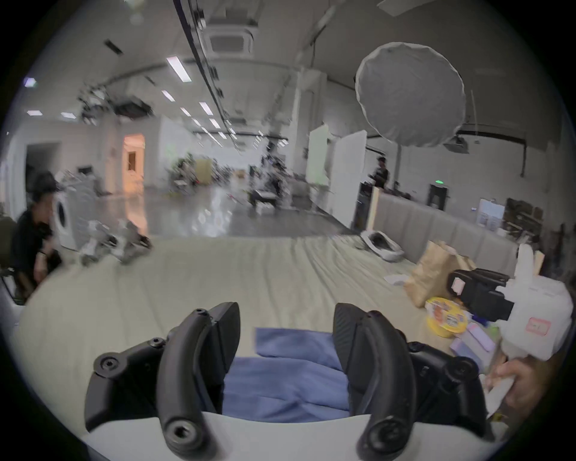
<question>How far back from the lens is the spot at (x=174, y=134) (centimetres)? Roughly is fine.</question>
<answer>492 cm.</answer>
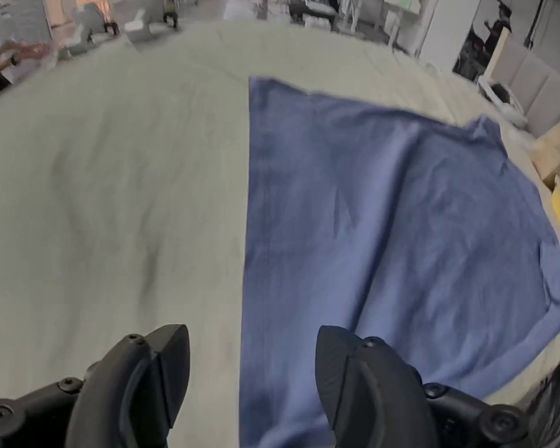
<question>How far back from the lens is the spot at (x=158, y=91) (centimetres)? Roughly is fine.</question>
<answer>34 cm.</answer>
